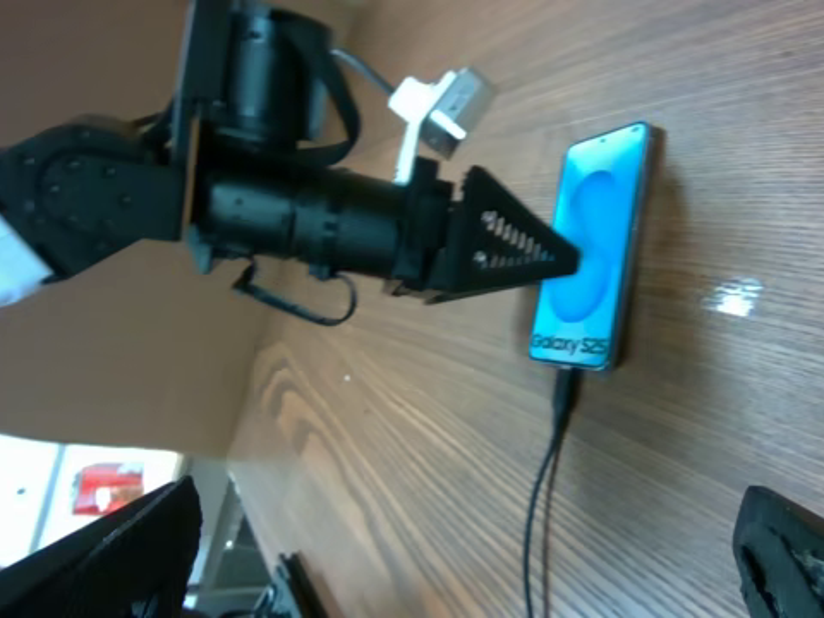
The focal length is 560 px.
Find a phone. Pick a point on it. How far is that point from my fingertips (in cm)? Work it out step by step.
Where the fingertips would meet: pixel (467, 511), depth ~ 9.5 cm
Phone: pixel (605, 170), depth ~ 33.0 cm
Forward = object depth - fingertip depth = 33.0 - 9.5 = 23.5 cm
Right of the fingertips ~ 8.1 cm
Down from the fingertips ~ -11.6 cm
Distance = sqrt(forward**2 + right**2 + down**2) = sqrt(23.5**2 + 8.1**2 + (-11.6)**2) = 27.4 cm
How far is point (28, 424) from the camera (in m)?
0.75
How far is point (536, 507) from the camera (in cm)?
32.5
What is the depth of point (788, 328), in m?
0.23
